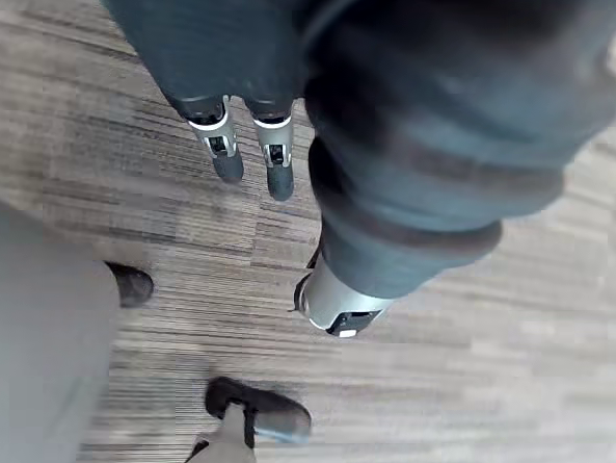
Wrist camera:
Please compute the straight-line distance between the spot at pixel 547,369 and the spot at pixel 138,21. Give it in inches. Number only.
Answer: 42.3
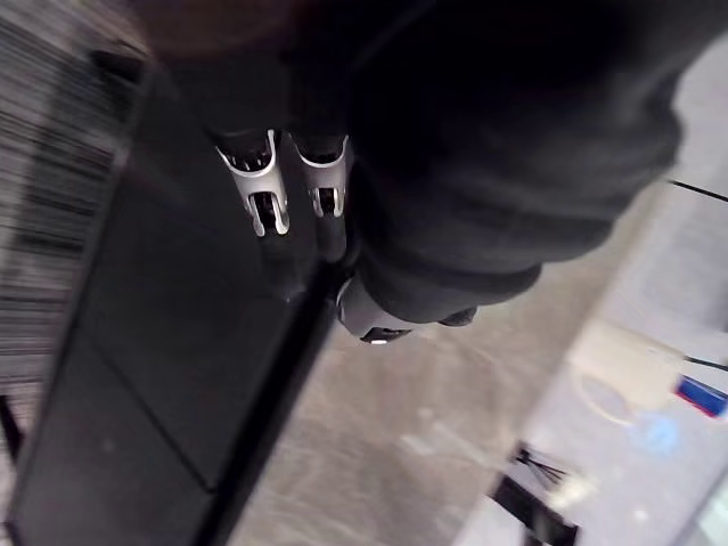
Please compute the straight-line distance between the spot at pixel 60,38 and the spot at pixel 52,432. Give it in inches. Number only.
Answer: 21.2
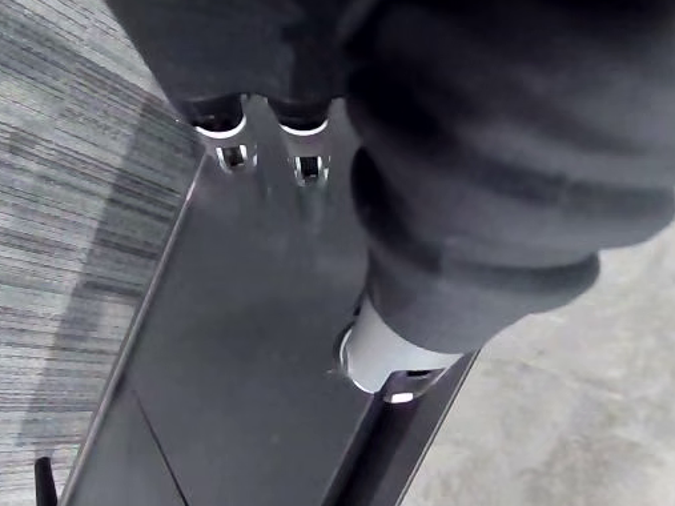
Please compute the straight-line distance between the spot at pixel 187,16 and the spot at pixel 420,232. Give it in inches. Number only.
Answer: 2.1
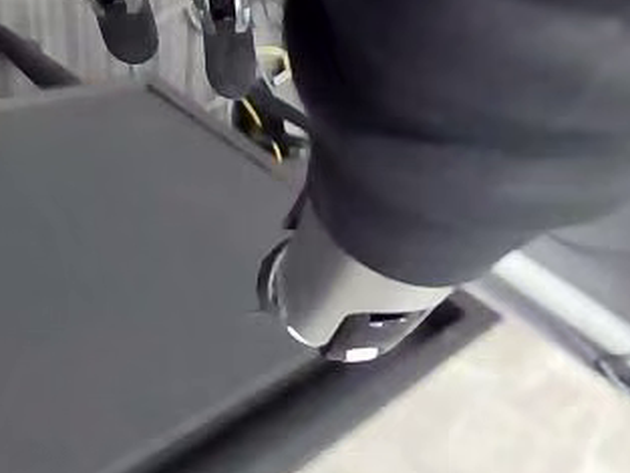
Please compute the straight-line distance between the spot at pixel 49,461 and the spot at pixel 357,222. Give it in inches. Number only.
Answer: 8.3
